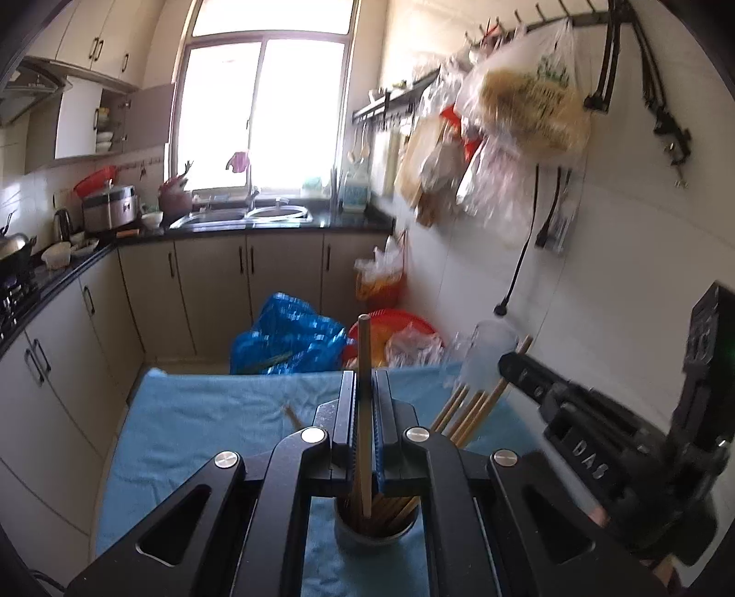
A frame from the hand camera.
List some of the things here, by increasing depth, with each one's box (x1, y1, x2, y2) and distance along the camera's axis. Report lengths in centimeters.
- white plastic bag: [457, 137, 533, 247], 55.4 cm
- white plastic bag: [420, 128, 466, 194], 76.3 cm
- blue plastic bag: [230, 293, 348, 374], 80.9 cm
- white plastic bag: [385, 323, 443, 367], 89.9 cm
- red plastic basket: [342, 309, 437, 363], 95.3 cm
- white bowl: [141, 211, 164, 230], 113.2 cm
- metal sink: [170, 209, 247, 228], 131.3 cm
- metal sink: [247, 204, 312, 222], 144.3 cm

